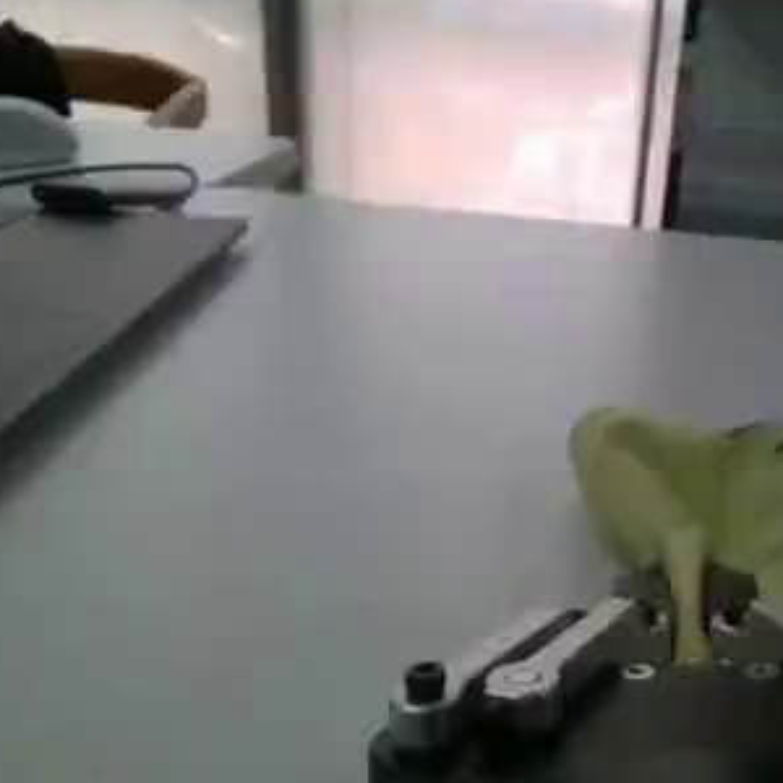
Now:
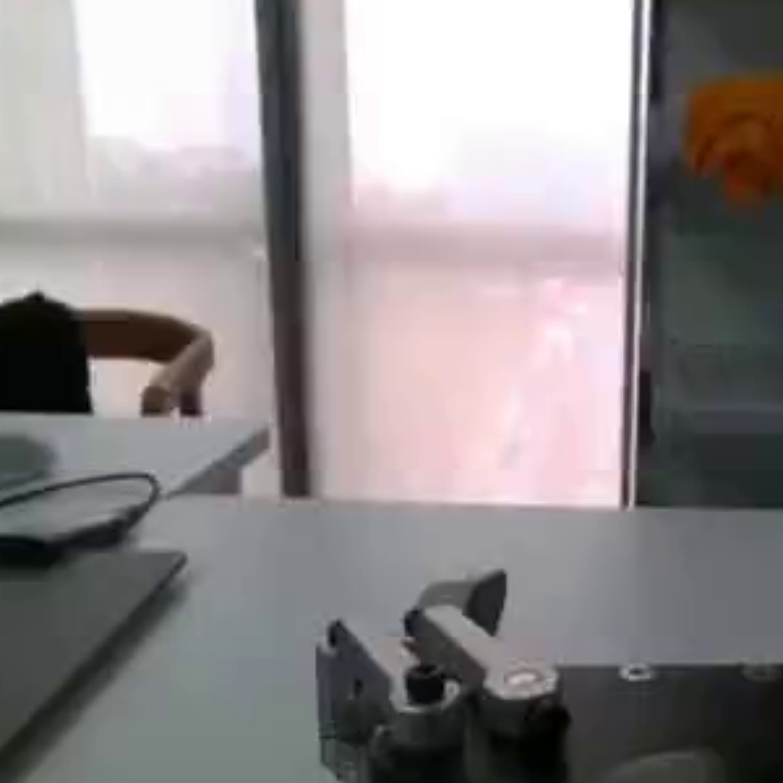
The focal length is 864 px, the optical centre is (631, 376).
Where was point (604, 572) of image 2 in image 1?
[668, 278]
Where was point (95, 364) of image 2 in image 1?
[76, 104]
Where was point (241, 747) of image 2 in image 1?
[336, 374]
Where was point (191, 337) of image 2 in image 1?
[182, 83]
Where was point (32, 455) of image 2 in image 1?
[55, 138]
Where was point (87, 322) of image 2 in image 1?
[66, 60]
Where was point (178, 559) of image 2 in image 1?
[240, 226]
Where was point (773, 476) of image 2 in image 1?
hidden
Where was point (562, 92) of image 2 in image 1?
out of view
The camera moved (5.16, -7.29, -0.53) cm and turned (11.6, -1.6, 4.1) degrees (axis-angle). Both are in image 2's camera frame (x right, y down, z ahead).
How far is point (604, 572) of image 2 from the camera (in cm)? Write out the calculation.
Same point in image 1: (668, 278)
Lens distortion: small
Corrected for the turn = (668, 278) rotated by (-11.6, 1.6, -4.1) degrees = (691, 450)
Parallax in y = 450 − 572 = -122 px
Pixels from centre = 450 − 376 = 74 px
Depth = (focal length × move down − pixels from centre × move ahead) ÷ parallax = (864 × (-7.29) − 74 × (-0.53)) ÷ (-122) = (-6298.56 − (-39.22)) ÷ (-122) = -6259.34 ÷ (-122) = 51.3 cm
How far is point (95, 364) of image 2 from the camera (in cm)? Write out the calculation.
Same point in image 1: (76, 104)
Lens distortion: small
Corrected for the turn = (76, 104) rotated by (-11.6, 1.6, -4.1) degrees = (118, 327)
Parallax in y = 327 − 364 = -37 px
Pixels from centre = 327 − 376 = -49 px
Depth = (focal length × move down − pixels from centre × move ahead) ÷ parallax = (864 × (-7.29) − (-49) × (-0.53)) ÷ (-37) = (-6298.56 − 25.97) ÷ (-37) = -6324.53 ÷ (-37) = 170.9 cm
